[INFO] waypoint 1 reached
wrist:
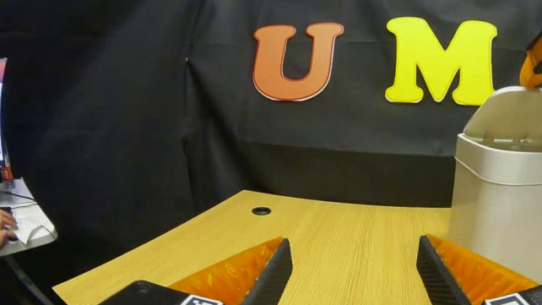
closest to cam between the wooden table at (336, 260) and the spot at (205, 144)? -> The wooden table at (336, 260)
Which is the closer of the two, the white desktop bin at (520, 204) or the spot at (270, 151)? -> The white desktop bin at (520, 204)
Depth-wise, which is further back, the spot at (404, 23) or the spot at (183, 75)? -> The spot at (183, 75)
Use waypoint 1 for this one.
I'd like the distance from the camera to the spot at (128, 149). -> 74.1 cm
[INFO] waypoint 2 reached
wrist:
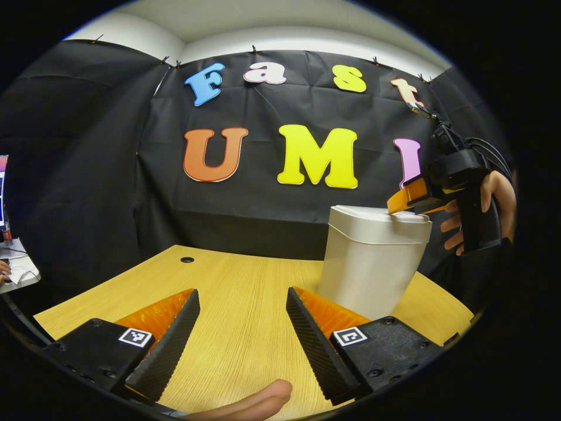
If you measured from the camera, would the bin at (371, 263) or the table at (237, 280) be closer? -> The bin
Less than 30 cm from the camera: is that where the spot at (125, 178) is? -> No
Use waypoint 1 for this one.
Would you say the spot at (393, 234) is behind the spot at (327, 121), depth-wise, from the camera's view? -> No
